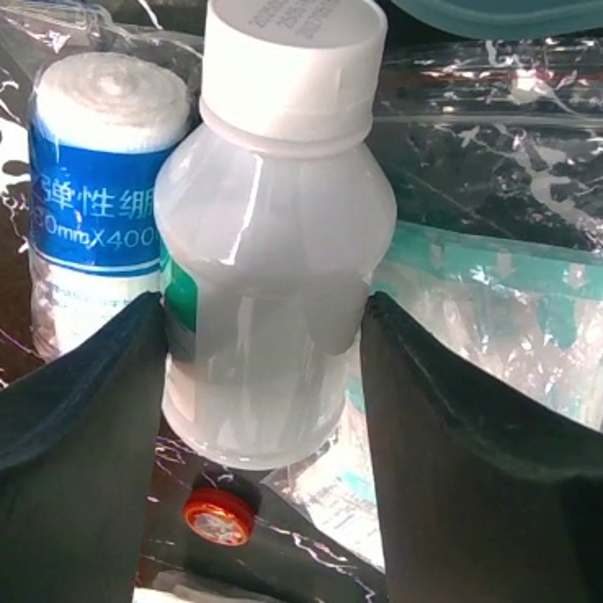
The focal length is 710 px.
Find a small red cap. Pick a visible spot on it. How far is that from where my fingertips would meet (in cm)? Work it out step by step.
Where the fingertips would meet: at (263, 309), depth ≈ 14.9 cm
Small red cap: at (221, 520), depth ≈ 25.1 cm
Ahead = object depth - fingertip depth = 25.1 - 14.9 = 10.2 cm
Right of the fingertips ≈ -1.6 cm
Down from the fingertips ≈ 8.8 cm
Distance = √(ahead² + right² + down²) = √(10.2² + (-1.6)² + 8.8²) = 13.6 cm
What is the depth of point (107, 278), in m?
0.155
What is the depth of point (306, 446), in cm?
15.2
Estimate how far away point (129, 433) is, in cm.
10.7
